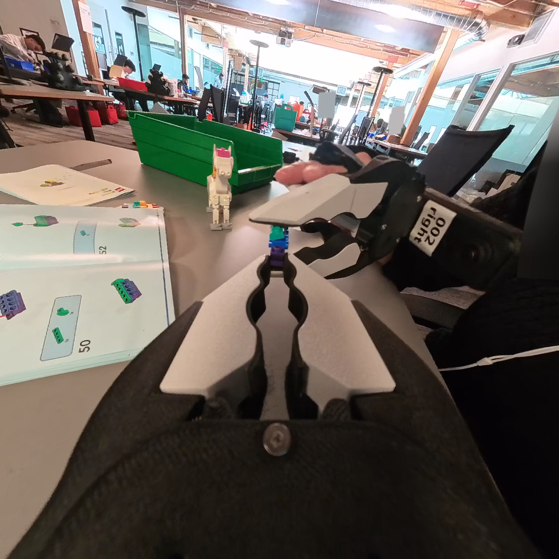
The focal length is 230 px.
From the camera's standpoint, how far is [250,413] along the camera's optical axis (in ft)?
0.524

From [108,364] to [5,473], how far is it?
6.4 cm

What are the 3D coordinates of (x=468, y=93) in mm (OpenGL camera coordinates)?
(3917, 3851, -4850)

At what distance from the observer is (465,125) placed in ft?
16.066

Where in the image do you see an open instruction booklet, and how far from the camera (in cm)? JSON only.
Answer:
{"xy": [75, 272], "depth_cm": 21.6}

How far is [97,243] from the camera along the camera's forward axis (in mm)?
250

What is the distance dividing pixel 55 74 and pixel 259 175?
336.2 centimetres

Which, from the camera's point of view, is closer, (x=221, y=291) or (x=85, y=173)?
(x=221, y=291)

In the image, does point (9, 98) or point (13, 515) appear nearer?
point (13, 515)

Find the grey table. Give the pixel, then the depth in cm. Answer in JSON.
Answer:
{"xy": [193, 260], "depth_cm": 29.0}

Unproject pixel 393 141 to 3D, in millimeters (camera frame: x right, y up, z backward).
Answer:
(2279, 2763, -4701)

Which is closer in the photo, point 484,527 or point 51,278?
point 484,527

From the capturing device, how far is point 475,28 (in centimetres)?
406.8

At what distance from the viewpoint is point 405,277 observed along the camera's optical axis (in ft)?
1.196

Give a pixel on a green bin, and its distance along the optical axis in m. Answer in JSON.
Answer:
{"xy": [193, 148], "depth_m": 0.469}

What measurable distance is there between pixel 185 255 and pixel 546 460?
357mm

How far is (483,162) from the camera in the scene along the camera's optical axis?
0.655 meters

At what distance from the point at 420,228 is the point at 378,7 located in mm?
6306

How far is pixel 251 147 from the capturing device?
61.9cm

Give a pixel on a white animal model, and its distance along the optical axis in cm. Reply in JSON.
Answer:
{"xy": [219, 193], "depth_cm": 35.0}

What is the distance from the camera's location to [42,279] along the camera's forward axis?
20.1 centimetres
